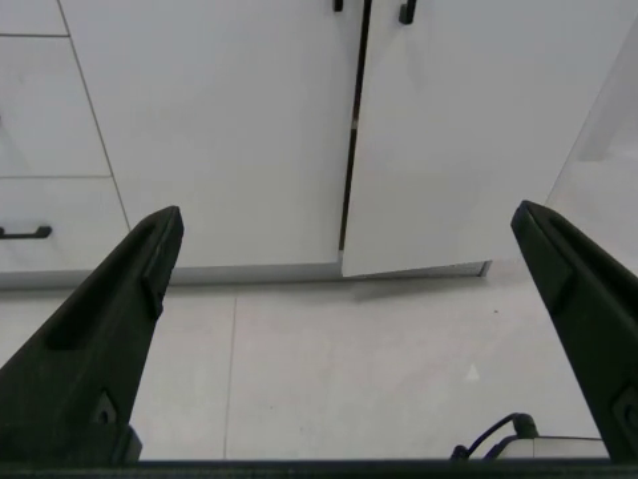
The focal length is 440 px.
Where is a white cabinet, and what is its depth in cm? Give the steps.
Location: (229, 120)
Endpoints: (103, 133), (348, 133)
Apparent size = 348 - 103 = 245 px
Actual size ≈ 37.1 cm
Depth = focal length · actual size / apparent size = 440 · 37.1 / 245 = 66.6 cm
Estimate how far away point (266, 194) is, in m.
0.74
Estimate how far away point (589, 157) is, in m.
1.49
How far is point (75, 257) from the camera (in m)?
0.80
